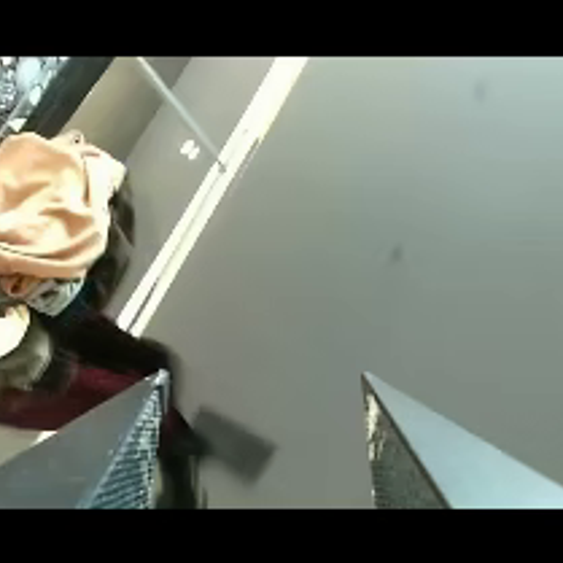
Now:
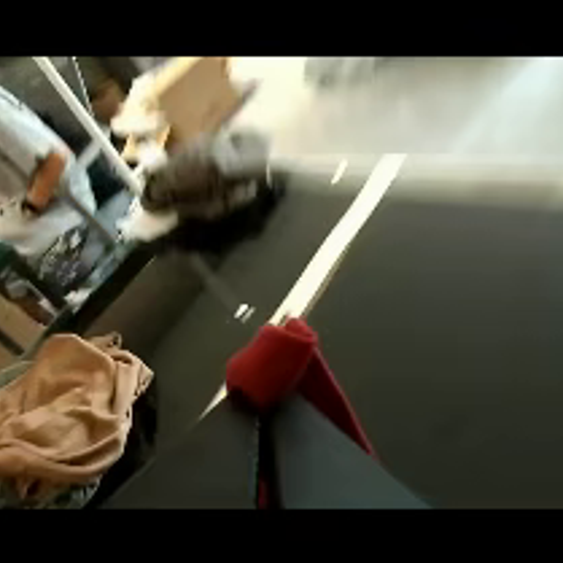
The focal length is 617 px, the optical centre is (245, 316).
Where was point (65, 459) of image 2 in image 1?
[47, 254]
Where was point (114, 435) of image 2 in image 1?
[94, 228]
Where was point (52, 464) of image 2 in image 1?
[35, 260]
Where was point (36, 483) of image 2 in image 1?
[19, 282]
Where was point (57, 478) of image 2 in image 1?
[42, 273]
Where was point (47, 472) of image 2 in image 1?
[30, 268]
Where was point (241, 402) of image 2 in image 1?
on the gripper
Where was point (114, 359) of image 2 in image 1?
[81, 155]
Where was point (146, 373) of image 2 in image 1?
[118, 168]
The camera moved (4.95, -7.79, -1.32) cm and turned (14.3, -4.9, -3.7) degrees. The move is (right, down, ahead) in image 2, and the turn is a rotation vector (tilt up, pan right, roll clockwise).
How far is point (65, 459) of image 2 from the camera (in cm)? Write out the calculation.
Match in image 1: (47, 254)
Lens distortion: small
Corrected for the turn = (47, 254) rotated by (-14.3, 4.9, 3.7) degrees = (103, 398)
Shift in y = 398 - 459 = -61 px
Pixels from centre = 398 - 316 = 82 px
Depth = (focal length * move down - pixels from centre * move ahead) / shift = (617 * (-7.79) - 82 * (-1.32)) / (-61) = (-4806.43 - (-108.24)) / (-61) = -4698.19 / (-61) = 77.0 cm
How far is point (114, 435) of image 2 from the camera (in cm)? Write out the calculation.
Match in image 1: (94, 228)
Lens distortion: small
Corrected for the turn = (94, 228) rotated by (-14.3, 4.9, 3.7) degrees = (151, 375)
Shift in y = 375 - 435 = -60 px
Pixels from centre = 375 - 316 = 59 px
Depth = (focal length * move down - pixels from centre * move ahead) / shift = (617 * (-7.79) - 59 * (-1.32)) / (-60) = (-4806.43 - (-77.88)) / (-60) = -4728.55 / (-60) = 78.8 cm
